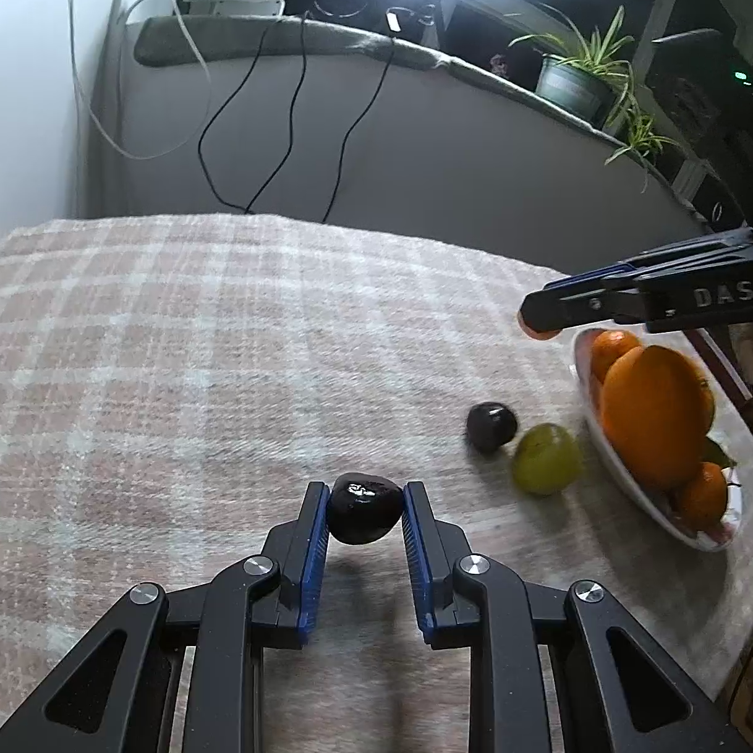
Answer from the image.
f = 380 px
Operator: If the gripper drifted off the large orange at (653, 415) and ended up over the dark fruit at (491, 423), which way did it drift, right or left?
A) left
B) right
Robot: A)
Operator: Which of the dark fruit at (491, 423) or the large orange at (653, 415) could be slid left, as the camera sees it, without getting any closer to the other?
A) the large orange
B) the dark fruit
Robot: B)
